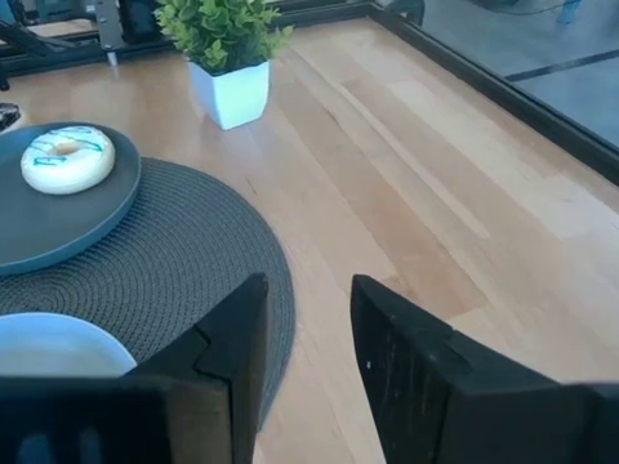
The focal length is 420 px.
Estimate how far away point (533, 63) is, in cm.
258.8
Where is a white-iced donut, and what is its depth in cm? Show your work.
Pixel: (68, 159)
Opposite edges: (22, 160), (114, 160)
Span in pixels = 114 - 22 = 92 px
Real span: about 8.1 cm
Distance = focal length * real span / span in pixels = 420 * 8.1 / 92 = 37.0 cm
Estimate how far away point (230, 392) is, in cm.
6.0
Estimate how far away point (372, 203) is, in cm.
38.2
